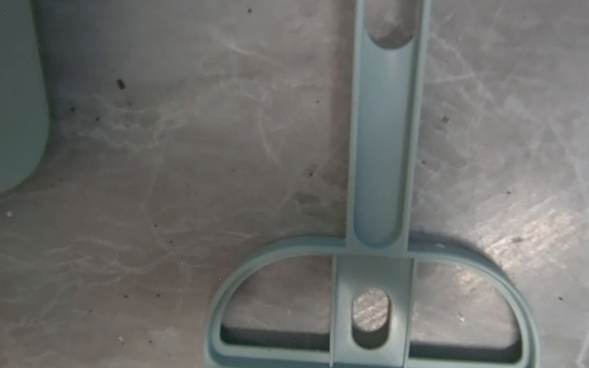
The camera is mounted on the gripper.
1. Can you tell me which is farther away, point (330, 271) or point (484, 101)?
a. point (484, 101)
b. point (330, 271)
b
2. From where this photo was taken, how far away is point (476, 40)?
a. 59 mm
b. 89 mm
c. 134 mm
b
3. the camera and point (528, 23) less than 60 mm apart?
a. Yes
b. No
b
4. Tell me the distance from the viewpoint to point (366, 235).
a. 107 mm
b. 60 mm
a
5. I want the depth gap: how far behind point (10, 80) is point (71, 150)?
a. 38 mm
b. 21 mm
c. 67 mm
b
